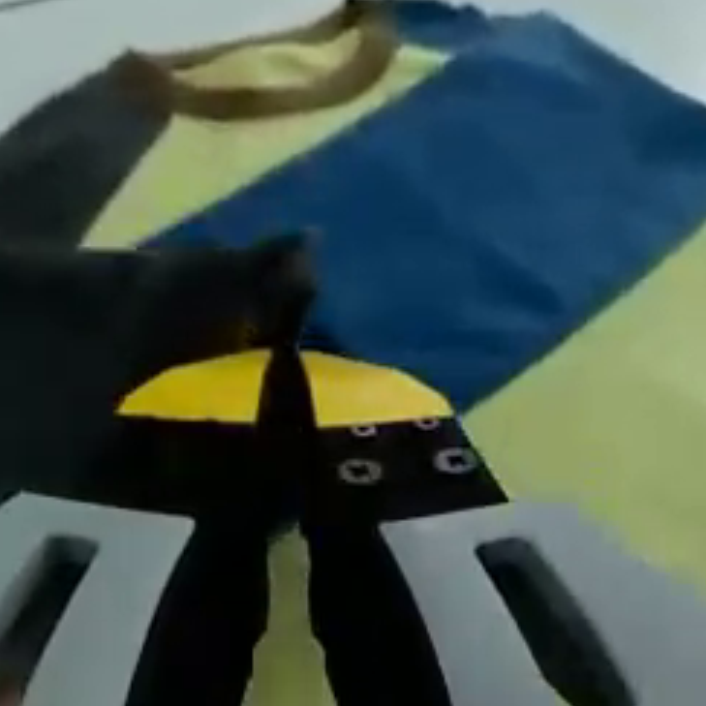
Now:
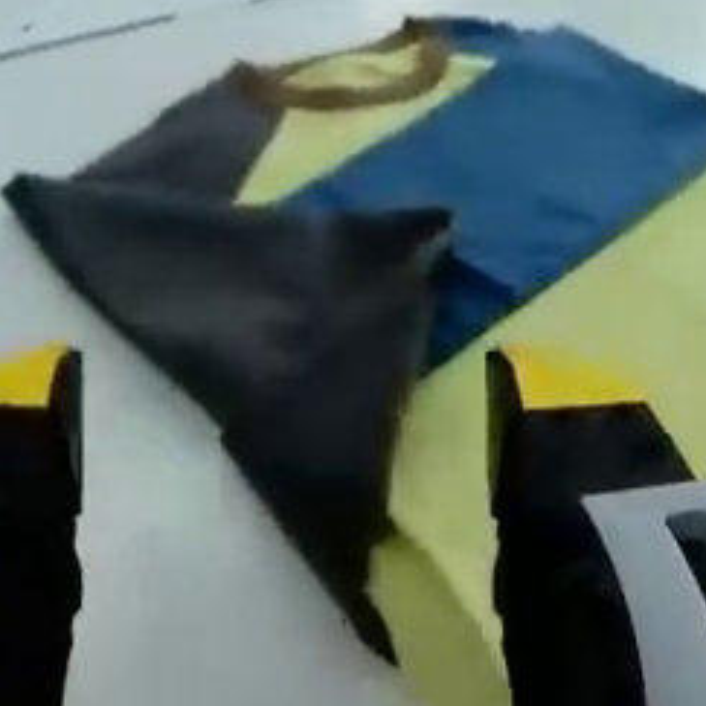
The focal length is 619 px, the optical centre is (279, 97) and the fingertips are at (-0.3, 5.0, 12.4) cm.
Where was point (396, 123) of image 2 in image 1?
[312, 138]
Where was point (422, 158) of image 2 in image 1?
[337, 187]
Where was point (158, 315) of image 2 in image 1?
out of view
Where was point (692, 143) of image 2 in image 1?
[697, 178]
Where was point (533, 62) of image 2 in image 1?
[500, 59]
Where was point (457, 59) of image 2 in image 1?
[405, 52]
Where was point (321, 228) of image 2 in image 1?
[155, 276]
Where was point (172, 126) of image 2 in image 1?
[29, 137]
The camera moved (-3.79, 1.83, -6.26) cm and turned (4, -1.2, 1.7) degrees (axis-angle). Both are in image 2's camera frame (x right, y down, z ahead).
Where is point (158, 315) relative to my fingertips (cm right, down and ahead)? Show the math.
In image 1: out of view, so can't triangulate
Depth: about 18.2 cm
Right of the camera: about -3.8 cm
Down from the camera: about 6.8 cm
From the fingertips = (right, down, depth) - fingertips = (-3.8, 6.8, 18.2) - (-0.3, 5.0, 12.4) = (-3.5, 1.8, 5.8) cm
Between the fingers? no
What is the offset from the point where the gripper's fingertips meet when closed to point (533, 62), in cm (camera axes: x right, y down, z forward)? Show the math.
In image 1: (500, 59)
Lens distortion: large, but it mostly cancels out here
Without the rotation = (500, 59) rotated by (-4, 1.2, -1.7) degrees = (514, 95)
Parallax in y = 95 - 62 = 33 px
Pixels from centre = 95 - 97 = -2 px
Depth = (focal length * move down - pixels from centre * move ahead) / parallax = (619 * 1.83 - (-2) * (-6.26)) / 33 = (1132.77 - 12.52) / 33 = 1120.25 / 33 = 33.9 cm
Right of the camera: about 14.8 cm
Down from the camera: about -2.0 cm
From the fingertips = (right, down, depth) - fingertips = (14.8, -2.0, 33.9) - (-0.3, 5.0, 12.4) = (15.1, -7.0, 21.5) cm
Between the fingers? no
